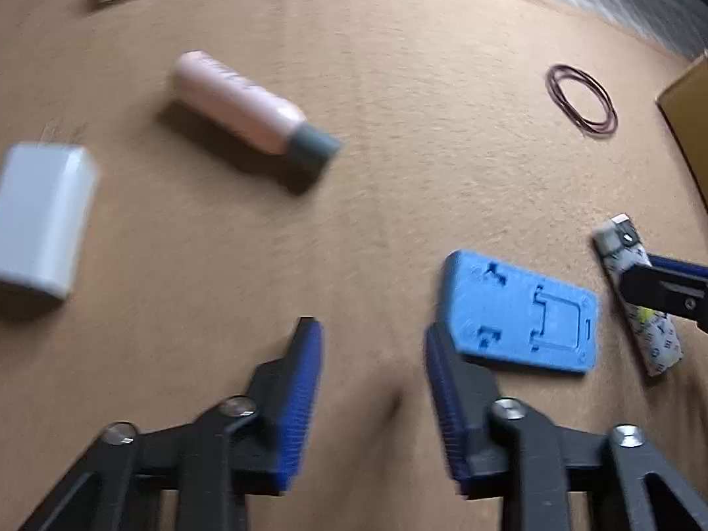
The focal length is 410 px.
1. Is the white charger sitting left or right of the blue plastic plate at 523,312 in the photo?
left
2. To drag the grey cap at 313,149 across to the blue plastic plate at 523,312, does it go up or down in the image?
down
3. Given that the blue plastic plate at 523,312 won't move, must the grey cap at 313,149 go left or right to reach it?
right
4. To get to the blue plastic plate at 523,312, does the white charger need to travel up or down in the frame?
down
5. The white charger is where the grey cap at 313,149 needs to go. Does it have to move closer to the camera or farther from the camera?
closer
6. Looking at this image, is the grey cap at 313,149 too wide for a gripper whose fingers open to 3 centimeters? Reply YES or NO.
NO
